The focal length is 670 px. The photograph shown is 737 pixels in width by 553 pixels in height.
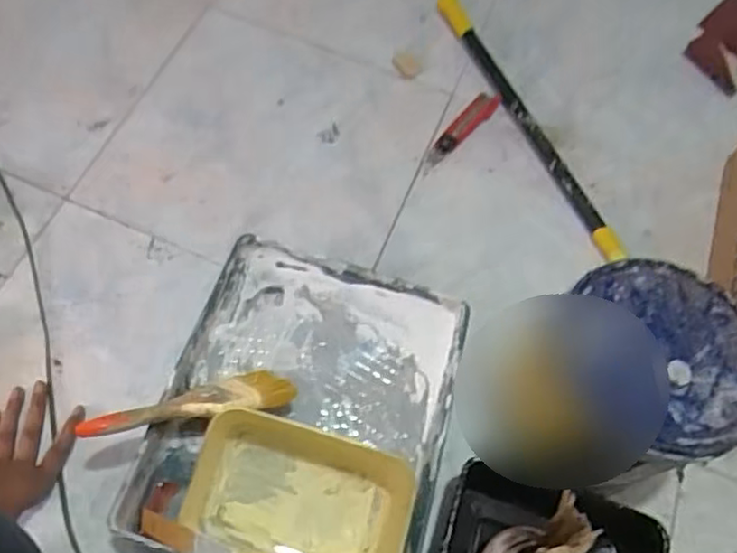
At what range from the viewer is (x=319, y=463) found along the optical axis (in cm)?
68.1

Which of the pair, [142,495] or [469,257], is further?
[469,257]

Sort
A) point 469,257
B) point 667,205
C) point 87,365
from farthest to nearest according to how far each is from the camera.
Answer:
1. point 667,205
2. point 469,257
3. point 87,365

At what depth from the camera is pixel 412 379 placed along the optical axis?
2.456 ft

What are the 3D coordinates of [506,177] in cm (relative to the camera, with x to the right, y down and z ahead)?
(18.4, -13.6, 96.6)

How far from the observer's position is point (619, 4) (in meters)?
1.24

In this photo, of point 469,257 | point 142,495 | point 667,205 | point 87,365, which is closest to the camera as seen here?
point 142,495

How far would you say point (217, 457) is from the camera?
0.66 metres

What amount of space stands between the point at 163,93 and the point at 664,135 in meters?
0.77

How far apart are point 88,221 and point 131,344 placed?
189 mm

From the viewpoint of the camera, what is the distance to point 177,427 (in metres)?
0.68

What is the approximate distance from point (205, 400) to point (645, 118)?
81.8 cm

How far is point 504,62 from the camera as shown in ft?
3.59

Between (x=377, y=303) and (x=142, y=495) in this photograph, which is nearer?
(x=142, y=495)

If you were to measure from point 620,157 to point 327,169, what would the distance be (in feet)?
1.45

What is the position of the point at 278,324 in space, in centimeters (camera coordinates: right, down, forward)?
(-10.5, 5.5, 75.4)

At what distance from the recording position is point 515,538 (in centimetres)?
67.5

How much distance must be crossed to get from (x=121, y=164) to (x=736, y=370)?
2.393 ft

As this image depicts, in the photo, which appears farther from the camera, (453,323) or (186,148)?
(186,148)

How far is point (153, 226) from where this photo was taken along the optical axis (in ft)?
2.74

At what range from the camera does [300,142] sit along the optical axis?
0.94 m

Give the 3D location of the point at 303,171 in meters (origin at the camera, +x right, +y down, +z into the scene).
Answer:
(-0.093, -0.145, 0.921)

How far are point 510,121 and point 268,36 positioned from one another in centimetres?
40.0
